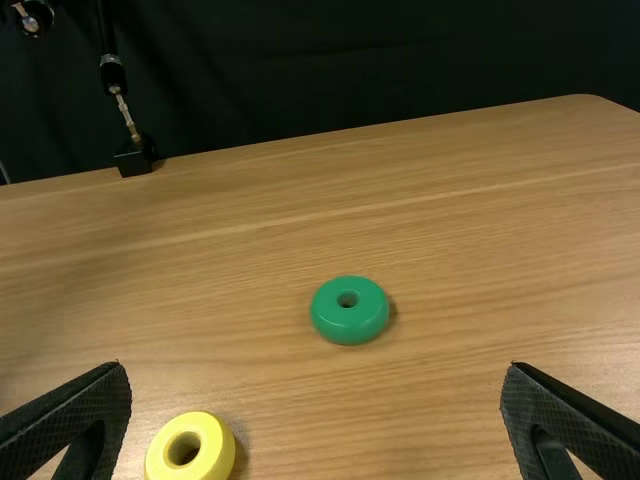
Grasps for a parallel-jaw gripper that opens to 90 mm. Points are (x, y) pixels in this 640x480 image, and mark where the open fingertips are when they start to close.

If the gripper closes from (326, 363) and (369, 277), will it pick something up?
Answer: Yes

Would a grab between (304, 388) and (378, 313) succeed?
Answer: No

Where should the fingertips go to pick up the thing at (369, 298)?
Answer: [[299, 320], [402, 310]]

